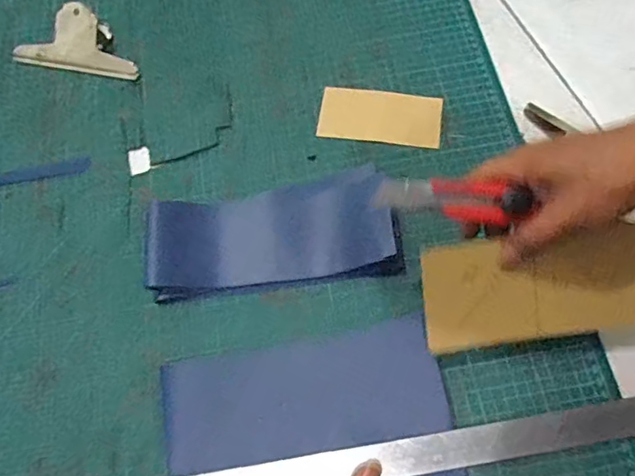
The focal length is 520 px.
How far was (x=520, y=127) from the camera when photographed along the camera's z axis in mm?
513

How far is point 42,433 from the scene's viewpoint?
16.64 inches

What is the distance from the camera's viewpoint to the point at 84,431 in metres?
0.422

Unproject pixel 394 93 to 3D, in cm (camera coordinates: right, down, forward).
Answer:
(7.8, -14.6, 52.7)

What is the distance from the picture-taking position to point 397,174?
494 millimetres

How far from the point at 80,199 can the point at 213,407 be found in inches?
9.61

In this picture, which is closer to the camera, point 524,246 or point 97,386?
point 524,246

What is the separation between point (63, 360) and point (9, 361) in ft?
0.158

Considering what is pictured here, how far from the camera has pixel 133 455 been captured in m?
0.412

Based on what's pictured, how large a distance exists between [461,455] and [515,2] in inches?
18.43

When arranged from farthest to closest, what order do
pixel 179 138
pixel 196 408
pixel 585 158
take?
pixel 179 138 → pixel 196 408 → pixel 585 158

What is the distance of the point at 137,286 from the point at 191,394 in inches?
4.36

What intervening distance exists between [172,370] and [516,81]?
0.433 meters

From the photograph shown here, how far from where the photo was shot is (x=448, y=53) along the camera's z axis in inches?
21.43

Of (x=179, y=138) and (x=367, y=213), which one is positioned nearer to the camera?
(x=367, y=213)

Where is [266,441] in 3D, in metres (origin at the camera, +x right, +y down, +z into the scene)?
(-0.040, 0.158, 0.406)

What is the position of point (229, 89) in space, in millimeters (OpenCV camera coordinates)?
(-91, -153, 537)

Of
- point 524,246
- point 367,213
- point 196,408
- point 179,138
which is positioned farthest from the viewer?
point 179,138

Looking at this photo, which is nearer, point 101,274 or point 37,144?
point 101,274

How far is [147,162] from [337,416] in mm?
303

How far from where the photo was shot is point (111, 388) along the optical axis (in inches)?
17.05

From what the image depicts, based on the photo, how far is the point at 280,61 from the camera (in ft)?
1.793

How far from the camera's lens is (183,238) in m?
0.470
